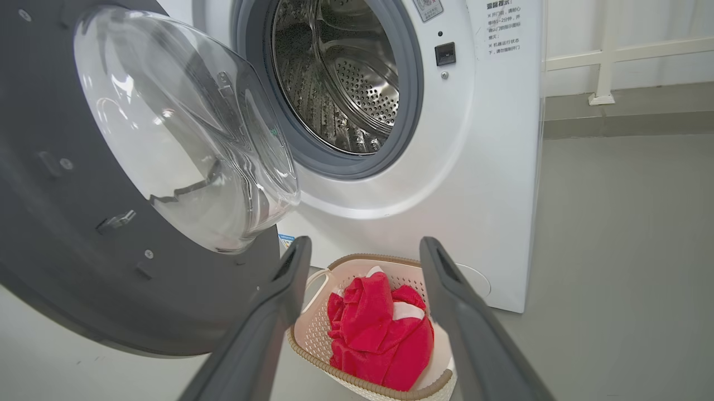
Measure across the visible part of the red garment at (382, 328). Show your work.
Physical size ~ 21.1 cm
Edges: (327, 307), (433, 347)
Size in the image = sqrt((433 - 327)**2 + (347 - 307)**2) = 113 px
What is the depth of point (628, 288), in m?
0.486
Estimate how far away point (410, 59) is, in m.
0.340
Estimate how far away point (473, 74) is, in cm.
31.6
